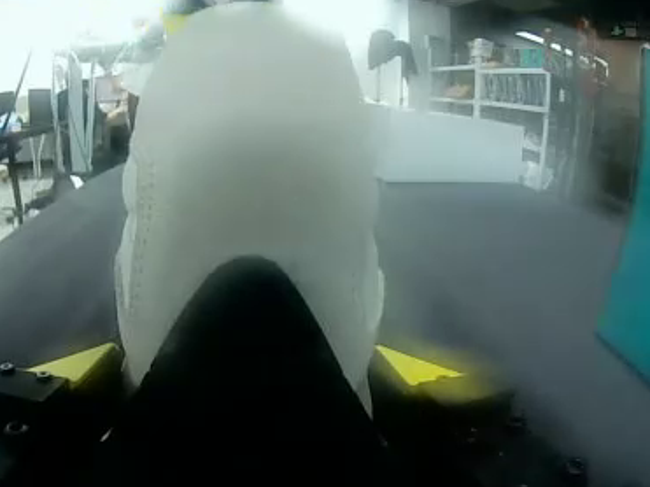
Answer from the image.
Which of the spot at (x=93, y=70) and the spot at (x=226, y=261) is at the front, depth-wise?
The spot at (x=226, y=261) is closest.
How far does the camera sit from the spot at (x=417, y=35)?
4.40 meters, roughly.
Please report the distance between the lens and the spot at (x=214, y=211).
It's 0.08 meters away.
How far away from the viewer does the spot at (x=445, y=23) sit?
It's 4.27 meters away.
